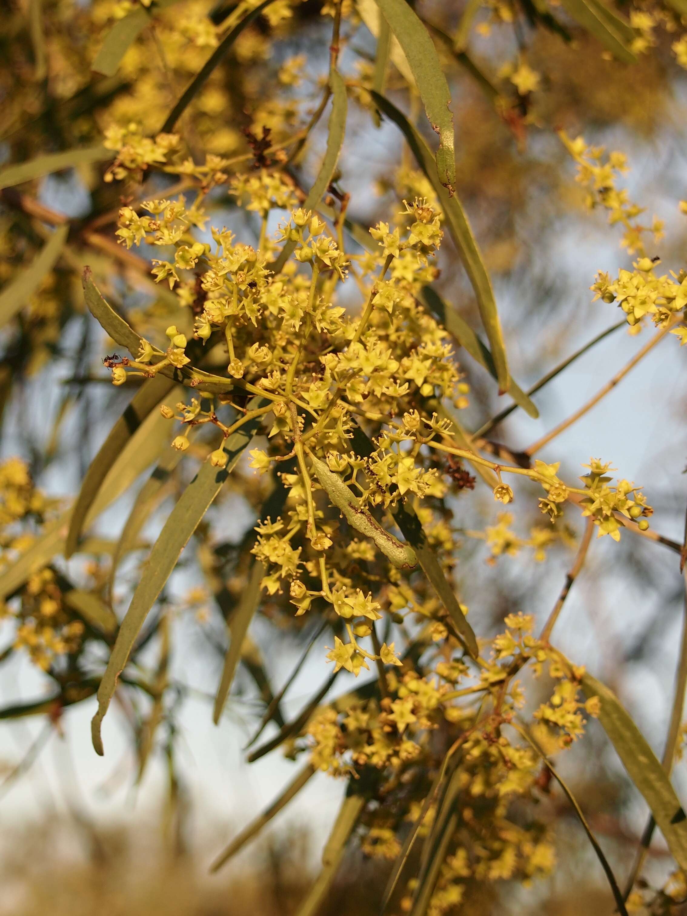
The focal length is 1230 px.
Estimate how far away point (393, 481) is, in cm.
21.3
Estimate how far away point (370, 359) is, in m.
0.212
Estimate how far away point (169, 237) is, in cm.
22.6
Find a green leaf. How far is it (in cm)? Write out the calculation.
Position in the image: (168, 559)
Endpoints: (94, 746), (254, 399)
Size in pixels = sqrt((254 - 94)^2 + (746 - 399)^2) = 382 px
True size ≈ 7.3 cm
Depth = focal length * true size / size in pixels = 1230 * 7.3 / 382 = 23.5 cm
